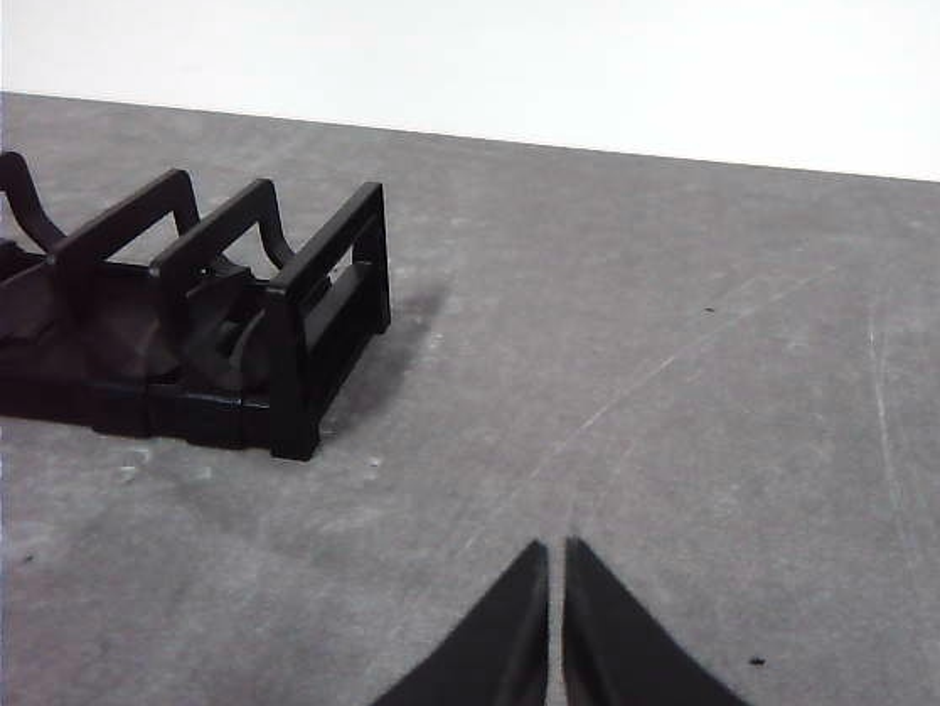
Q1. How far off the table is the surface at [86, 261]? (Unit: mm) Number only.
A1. 67

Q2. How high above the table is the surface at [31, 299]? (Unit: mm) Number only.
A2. 21

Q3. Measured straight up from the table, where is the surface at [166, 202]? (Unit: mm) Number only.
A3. 67

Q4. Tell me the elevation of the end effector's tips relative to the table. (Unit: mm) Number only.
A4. 116

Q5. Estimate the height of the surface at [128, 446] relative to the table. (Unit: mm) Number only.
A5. 0

